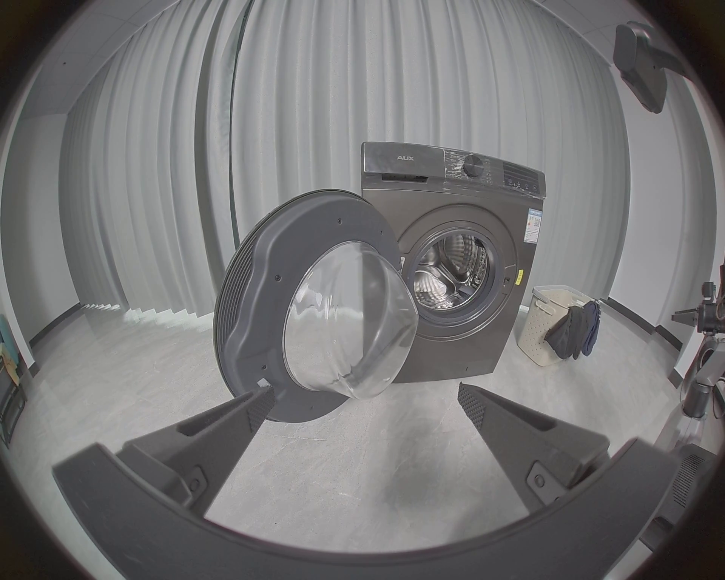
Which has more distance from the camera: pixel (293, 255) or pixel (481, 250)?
That would be pixel (481, 250).
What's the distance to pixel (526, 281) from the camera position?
It's roughly 0.568 m from the lens.
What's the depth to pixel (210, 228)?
The depth is 0.957 m.
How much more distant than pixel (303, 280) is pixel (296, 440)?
Estimated 0.272 m.
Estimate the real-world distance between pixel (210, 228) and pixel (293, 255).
I'd say 1.124 m.
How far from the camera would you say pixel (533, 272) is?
Looks like 1.178 m.
